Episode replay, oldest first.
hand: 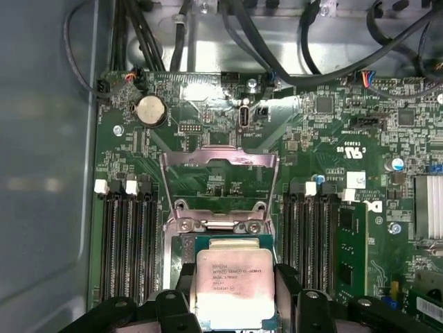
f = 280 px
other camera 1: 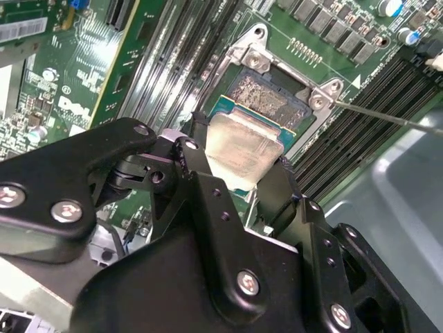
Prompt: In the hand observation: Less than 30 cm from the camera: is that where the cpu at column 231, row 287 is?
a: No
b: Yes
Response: b

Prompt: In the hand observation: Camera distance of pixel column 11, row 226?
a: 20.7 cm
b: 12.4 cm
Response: b

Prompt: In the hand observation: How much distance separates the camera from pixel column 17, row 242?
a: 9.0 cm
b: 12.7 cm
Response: b

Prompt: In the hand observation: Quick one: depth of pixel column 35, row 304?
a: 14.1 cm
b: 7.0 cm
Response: a

